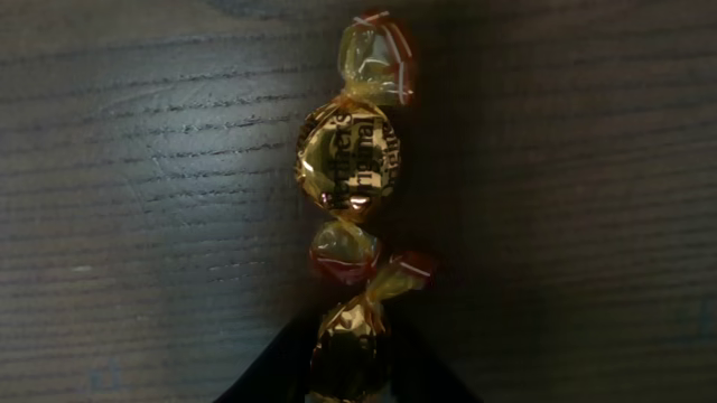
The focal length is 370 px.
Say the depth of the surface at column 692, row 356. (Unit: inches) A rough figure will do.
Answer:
It's roughly 4 in from the lens.
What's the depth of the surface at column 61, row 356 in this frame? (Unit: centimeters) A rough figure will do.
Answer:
Depth: 9 cm.
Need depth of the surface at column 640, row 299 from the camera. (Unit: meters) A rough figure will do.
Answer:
Roughly 0.09 m.
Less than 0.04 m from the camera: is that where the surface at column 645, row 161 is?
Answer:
Nope
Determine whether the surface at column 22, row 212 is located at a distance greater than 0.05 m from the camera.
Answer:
Yep
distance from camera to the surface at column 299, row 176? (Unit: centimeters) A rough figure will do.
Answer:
I'd say 7 cm.
